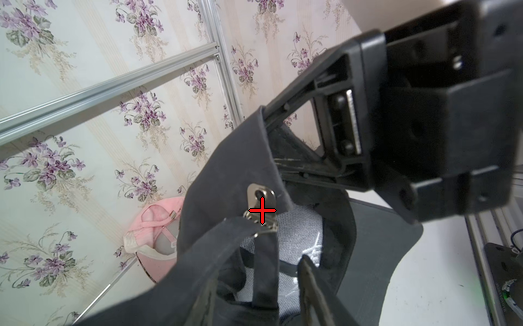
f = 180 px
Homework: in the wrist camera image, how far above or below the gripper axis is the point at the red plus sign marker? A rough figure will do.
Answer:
31 millimeters up
